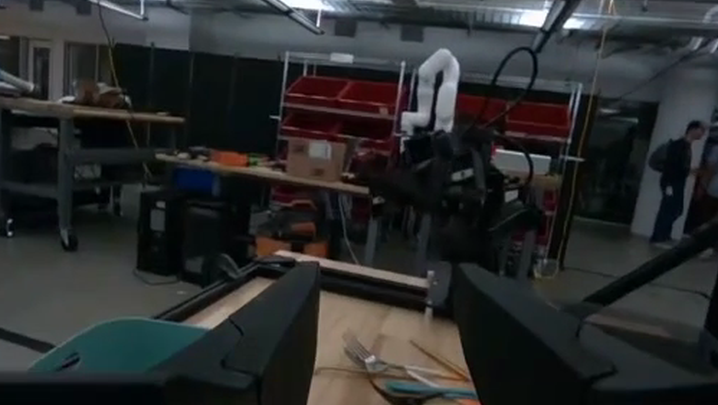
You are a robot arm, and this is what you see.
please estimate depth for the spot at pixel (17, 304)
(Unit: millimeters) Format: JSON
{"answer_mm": 2462}
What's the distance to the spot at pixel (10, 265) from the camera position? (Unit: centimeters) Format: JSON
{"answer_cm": 295.9}
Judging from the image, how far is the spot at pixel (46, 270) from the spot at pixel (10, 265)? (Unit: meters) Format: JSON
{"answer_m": 0.223}
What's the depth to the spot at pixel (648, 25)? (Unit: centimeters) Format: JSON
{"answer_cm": 479.7}
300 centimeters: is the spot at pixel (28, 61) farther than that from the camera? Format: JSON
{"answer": true}
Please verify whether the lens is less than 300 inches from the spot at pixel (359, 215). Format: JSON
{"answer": true}
